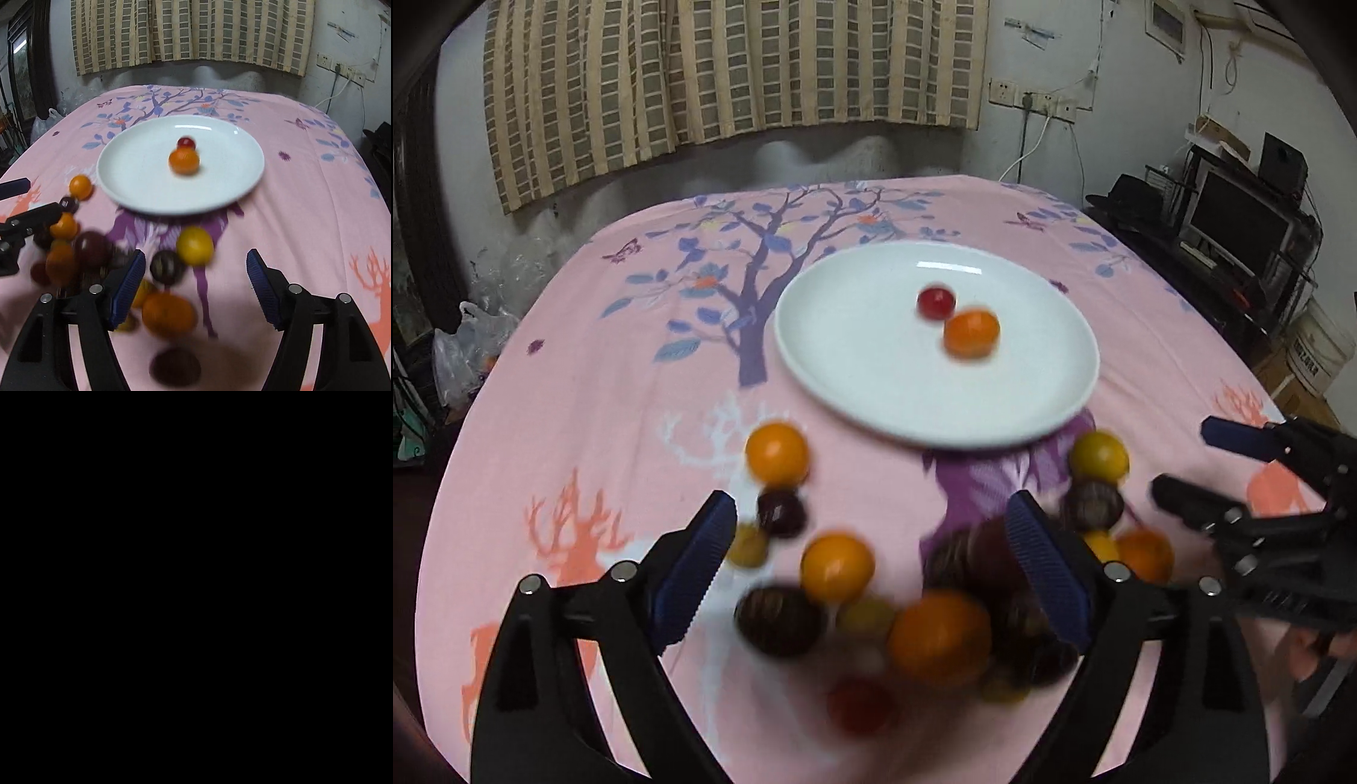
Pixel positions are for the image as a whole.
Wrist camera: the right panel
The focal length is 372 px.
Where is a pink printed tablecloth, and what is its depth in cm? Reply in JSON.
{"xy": [572, 392], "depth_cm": 24.6}
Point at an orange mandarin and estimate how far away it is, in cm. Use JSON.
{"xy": [971, 333], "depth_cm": 26.2}
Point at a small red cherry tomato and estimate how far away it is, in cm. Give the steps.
Pixel: (935, 301)
Opposite edges: (916, 302), (954, 302)
Apparent span = 954 − 916 = 38 px
Real span ≈ 3.2 cm
Depth = focal length × real span ÷ apparent span = 372 × 3.2 ÷ 38 = 31.3 cm
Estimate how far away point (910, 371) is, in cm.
27.1
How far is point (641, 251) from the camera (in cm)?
41.4
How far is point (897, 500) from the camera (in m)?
0.203
